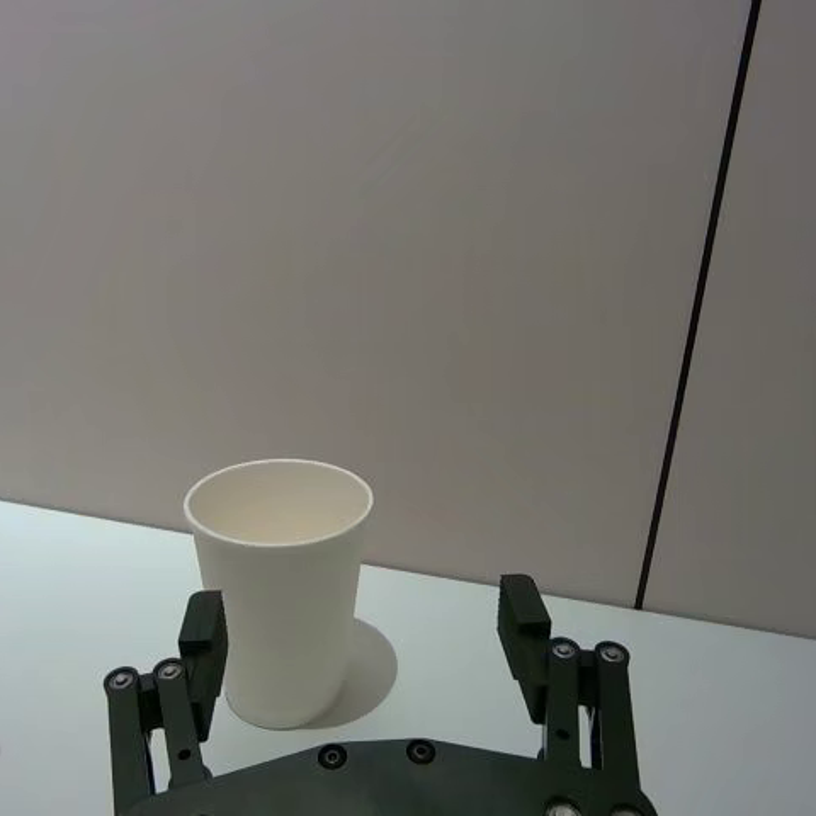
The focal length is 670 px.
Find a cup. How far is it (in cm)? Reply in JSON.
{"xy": [279, 587], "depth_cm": 29.6}
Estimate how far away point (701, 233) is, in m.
0.333
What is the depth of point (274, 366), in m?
0.433
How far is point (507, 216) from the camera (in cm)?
35.7
